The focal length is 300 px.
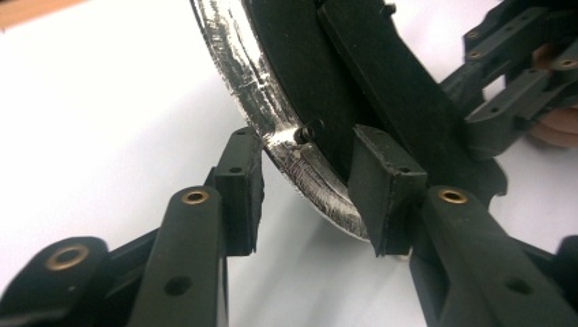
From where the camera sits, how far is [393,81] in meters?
0.126

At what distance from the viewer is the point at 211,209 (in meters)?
0.070

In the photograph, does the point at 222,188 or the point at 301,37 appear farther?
the point at 301,37

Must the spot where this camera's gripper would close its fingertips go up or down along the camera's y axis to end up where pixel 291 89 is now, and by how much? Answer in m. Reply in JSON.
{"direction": "up", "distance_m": 0.020}

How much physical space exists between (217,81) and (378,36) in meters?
0.146

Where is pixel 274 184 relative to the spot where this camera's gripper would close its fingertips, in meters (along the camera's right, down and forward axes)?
(-0.013, 0.017, 0.066)

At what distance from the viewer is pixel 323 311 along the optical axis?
132 mm

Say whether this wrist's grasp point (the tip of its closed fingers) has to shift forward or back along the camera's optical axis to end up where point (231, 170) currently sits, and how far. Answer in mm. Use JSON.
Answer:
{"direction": "back", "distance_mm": 28}

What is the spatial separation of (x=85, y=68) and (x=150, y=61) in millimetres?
47

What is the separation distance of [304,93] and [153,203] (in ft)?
0.351

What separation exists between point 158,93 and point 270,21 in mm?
150

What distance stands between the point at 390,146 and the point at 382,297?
83 mm

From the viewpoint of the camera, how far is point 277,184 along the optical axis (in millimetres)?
174

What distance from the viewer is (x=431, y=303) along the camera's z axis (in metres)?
0.069

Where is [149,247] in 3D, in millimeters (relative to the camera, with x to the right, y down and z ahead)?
(-32, 19, 68)

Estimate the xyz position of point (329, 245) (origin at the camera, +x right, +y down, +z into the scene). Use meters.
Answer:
(0.021, 0.042, 0.153)

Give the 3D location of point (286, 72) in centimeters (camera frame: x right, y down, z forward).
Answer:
(-0.1, -3.0, 9.9)

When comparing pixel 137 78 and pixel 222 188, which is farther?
pixel 137 78

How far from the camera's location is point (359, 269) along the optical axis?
0.481ft

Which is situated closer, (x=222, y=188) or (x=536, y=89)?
(x=222, y=188)

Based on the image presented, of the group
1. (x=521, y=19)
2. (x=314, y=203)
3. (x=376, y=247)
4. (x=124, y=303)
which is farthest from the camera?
(x=521, y=19)

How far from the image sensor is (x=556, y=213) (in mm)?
180

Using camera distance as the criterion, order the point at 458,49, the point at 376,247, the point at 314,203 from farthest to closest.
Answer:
the point at 458,49
the point at 314,203
the point at 376,247

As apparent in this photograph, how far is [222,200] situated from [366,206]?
0.045 meters

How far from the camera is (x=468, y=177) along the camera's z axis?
0.453 ft

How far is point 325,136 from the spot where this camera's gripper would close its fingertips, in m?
0.010

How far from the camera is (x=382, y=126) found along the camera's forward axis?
0.411ft
